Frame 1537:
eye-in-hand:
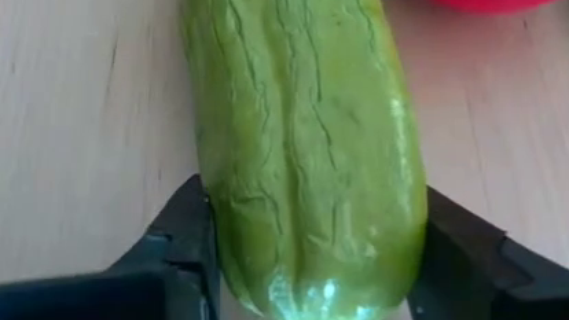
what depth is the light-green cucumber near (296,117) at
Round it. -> 9 centimeters
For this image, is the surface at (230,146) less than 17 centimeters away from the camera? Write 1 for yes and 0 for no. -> 1
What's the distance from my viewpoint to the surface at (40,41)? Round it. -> 13 centimeters
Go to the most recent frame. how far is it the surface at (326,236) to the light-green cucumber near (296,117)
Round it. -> 2 centimeters
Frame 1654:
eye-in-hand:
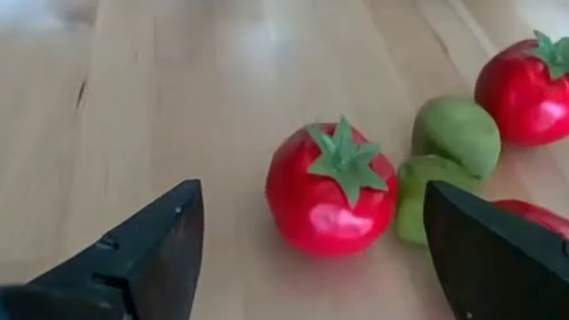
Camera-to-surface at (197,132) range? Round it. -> 30 centimeters
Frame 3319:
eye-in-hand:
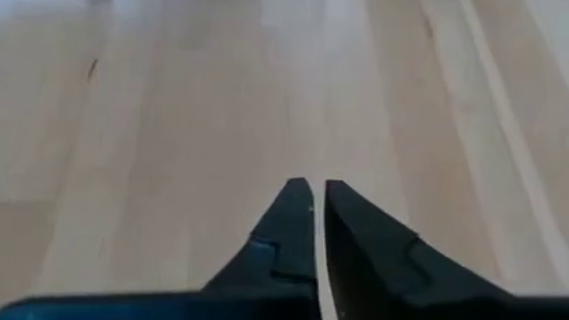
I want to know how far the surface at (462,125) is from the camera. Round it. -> 33 centimeters
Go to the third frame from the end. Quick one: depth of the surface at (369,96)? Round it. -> 9 centimeters
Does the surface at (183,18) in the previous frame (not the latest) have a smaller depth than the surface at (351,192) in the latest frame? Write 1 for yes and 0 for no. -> 0
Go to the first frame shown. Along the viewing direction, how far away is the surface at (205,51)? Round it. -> 10 centimeters
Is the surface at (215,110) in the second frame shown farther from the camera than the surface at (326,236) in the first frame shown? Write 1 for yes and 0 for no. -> 1
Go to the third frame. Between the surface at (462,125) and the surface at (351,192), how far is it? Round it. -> 26 centimeters
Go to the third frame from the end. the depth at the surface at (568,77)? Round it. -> 14 centimeters
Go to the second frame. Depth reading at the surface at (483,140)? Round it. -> 27 centimeters
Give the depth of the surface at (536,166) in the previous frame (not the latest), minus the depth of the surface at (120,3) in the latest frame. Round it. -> -11 centimeters
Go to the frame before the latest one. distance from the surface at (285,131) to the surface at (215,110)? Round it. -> 5 centimeters
